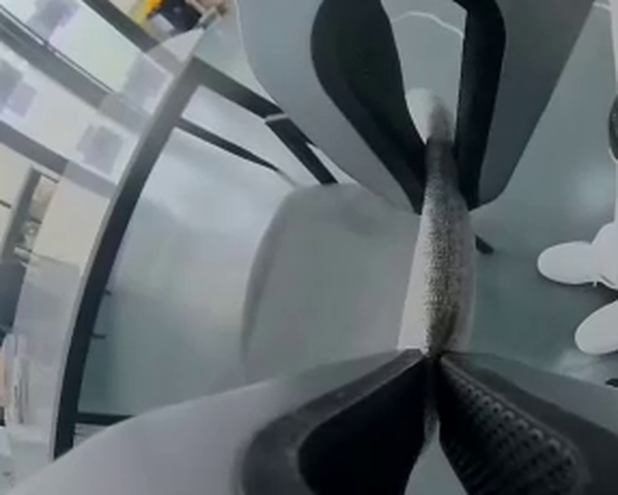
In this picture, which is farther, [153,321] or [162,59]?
[153,321]

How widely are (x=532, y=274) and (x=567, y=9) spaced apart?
0.895 m

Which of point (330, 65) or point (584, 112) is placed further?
point (584, 112)

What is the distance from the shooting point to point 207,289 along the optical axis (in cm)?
165.2

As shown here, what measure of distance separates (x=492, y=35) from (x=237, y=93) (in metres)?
0.733

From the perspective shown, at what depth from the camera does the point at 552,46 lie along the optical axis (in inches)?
1.93

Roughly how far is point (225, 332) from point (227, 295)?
162 millimetres

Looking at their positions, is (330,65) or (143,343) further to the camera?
(143,343)

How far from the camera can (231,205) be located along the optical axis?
174.9 cm

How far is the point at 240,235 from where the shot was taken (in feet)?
5.372

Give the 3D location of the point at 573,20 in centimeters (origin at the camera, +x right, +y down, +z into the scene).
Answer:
(5.4, -4.9, 4.3)

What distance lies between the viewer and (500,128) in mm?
69

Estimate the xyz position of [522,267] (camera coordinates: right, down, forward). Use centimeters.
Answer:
(57.1, 7.5, 76.4)

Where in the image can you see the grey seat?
[306,274]

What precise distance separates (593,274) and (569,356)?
228 mm

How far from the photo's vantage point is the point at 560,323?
671 millimetres

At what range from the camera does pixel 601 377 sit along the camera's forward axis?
575mm

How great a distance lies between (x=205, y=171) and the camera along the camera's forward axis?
1.987m
